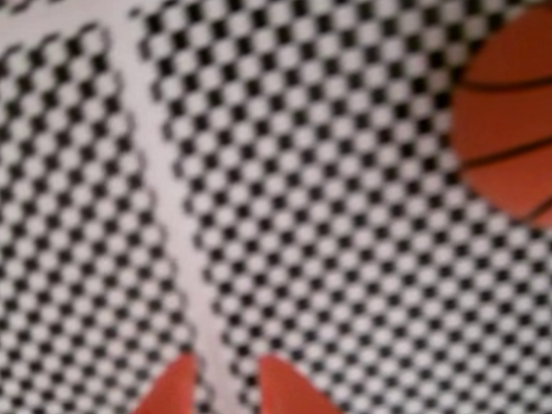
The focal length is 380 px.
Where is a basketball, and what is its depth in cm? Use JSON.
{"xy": [527, 94], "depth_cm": 7.9}
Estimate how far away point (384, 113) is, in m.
0.122
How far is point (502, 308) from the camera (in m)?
0.141
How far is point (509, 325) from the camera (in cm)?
13.9
